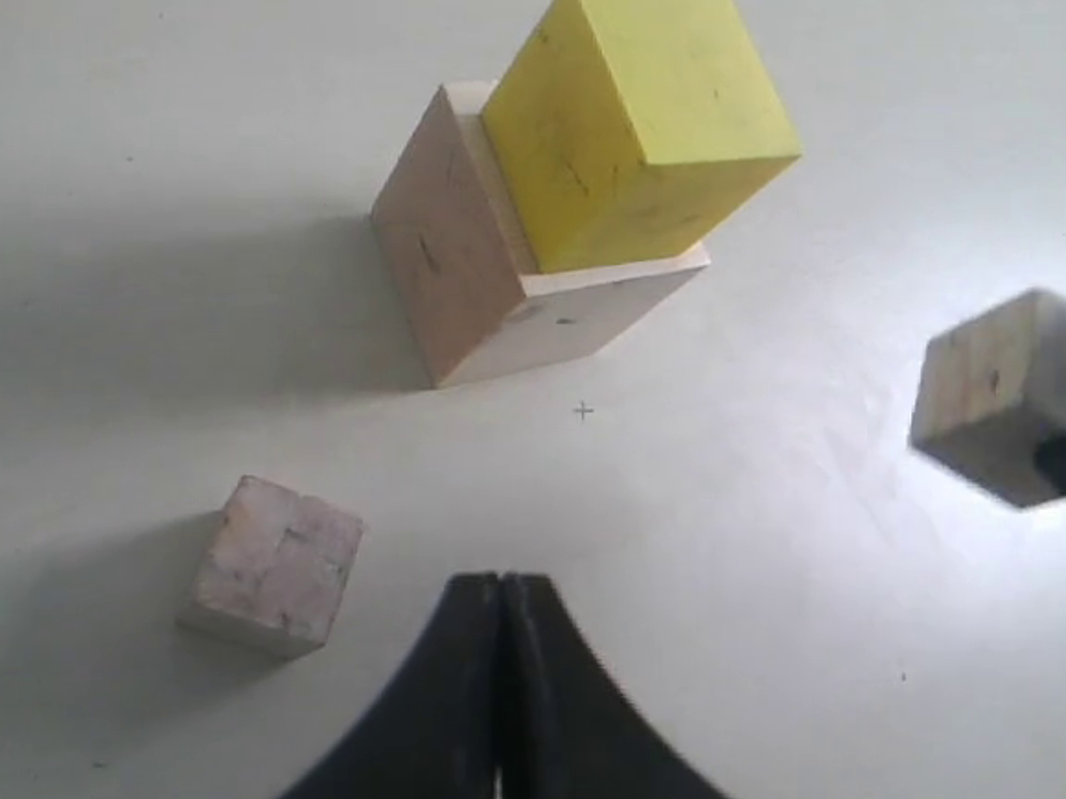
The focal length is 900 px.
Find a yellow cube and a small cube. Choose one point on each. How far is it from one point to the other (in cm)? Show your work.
Yellow cube: pixel (636, 118), depth ≈ 23.7 cm
Small cube: pixel (267, 593), depth ≈ 25.2 cm
Difference across the image ≈ 16.1 cm
Depth difference = 25.2 - 23.7 = 1.5 cm
Total distance = sqrt(difference across the image^2 + depth difference^2) = sqrt(16.1^2 + 1.5^2) = 16.2 cm
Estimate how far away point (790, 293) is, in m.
0.447
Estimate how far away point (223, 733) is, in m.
0.271
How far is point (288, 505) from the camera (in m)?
0.263
